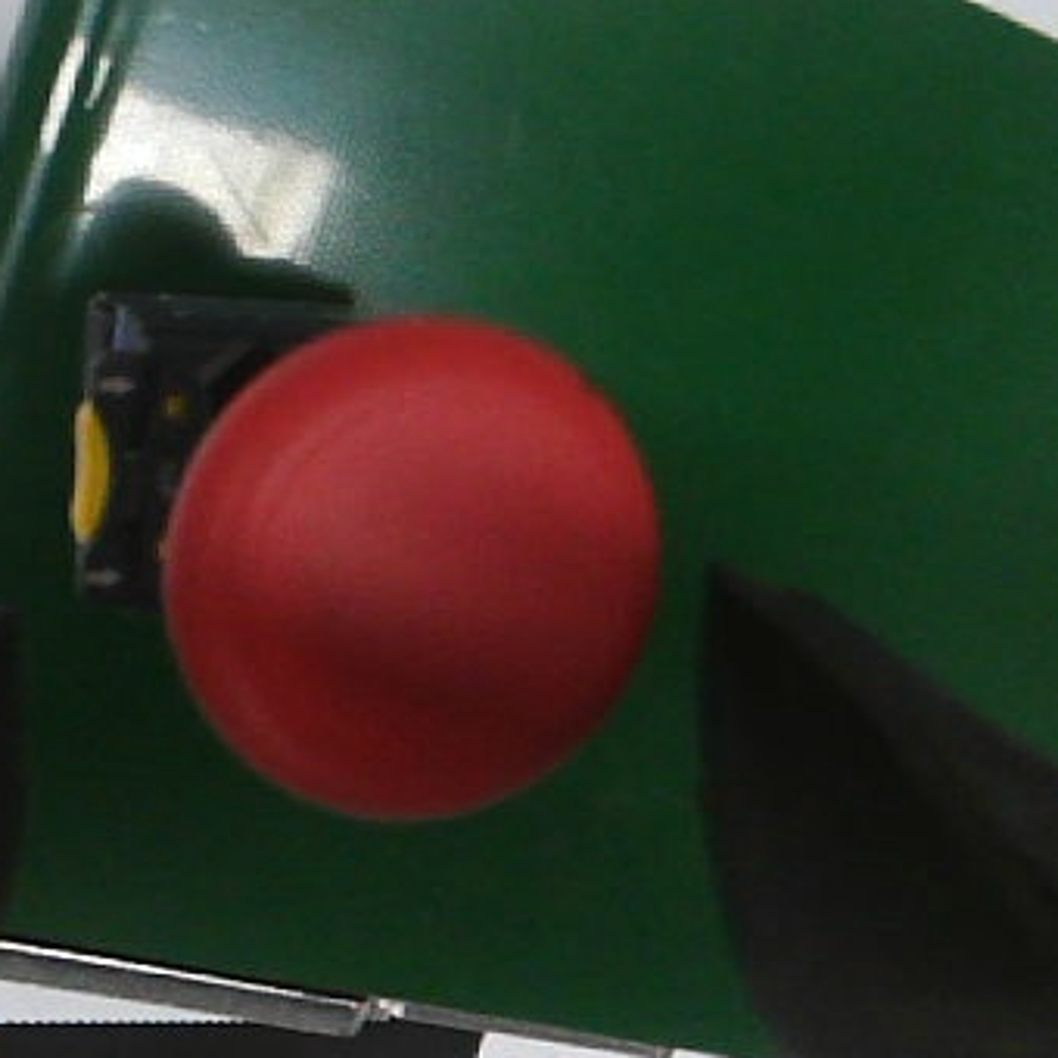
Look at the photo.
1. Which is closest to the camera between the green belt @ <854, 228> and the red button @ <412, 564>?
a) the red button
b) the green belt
a
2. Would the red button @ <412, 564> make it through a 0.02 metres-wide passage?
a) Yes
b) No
b
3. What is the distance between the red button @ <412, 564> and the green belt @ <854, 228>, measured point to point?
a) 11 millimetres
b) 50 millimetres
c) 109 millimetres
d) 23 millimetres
c
